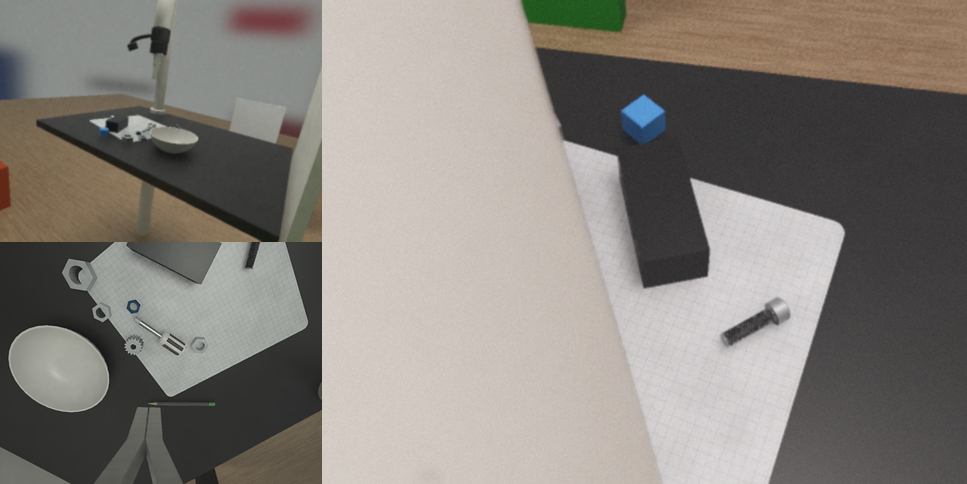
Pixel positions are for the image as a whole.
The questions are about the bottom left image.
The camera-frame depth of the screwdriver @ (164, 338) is 29.0 cm.
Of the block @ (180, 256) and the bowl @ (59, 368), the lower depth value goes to the block.
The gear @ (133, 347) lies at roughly 31.0 cm from the camera.
